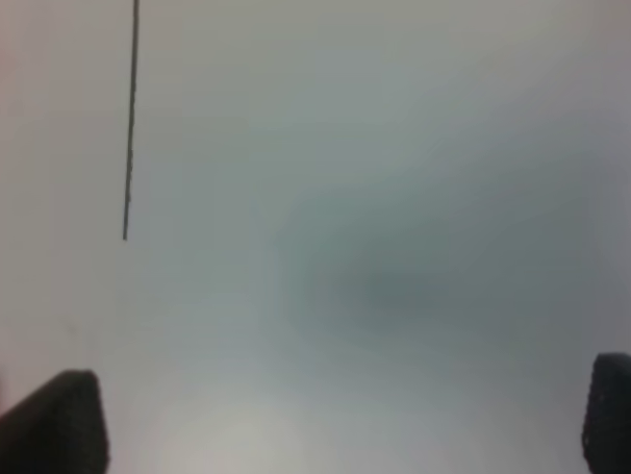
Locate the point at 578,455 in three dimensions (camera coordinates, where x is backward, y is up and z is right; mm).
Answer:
(-296, -102, 123)

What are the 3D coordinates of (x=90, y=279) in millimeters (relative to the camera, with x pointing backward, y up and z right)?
(-328, -22, -117)

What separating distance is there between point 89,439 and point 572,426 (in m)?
0.251

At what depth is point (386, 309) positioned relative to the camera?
1.027 ft

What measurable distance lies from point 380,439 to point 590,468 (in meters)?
0.194

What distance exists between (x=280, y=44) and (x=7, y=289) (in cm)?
19.3

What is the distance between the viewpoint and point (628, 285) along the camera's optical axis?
0.304 metres

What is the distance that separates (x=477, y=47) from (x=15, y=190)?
0.838 feet

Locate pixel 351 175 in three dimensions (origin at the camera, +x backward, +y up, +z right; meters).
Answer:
(-0.324, 0.032, 0.019)

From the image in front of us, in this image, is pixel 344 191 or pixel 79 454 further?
pixel 344 191

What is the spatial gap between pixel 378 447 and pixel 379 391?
0.086 feet

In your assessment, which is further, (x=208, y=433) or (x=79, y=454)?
(x=208, y=433)

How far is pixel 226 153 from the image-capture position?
331 mm

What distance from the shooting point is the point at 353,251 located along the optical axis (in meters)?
0.318

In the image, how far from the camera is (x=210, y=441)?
0.311m

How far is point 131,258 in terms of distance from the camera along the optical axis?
32.7 centimetres

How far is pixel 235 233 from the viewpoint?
1.066 ft

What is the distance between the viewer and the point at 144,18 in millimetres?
349

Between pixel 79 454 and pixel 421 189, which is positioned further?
pixel 421 189

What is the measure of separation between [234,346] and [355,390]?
0.064 m

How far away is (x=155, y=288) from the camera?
0.324m
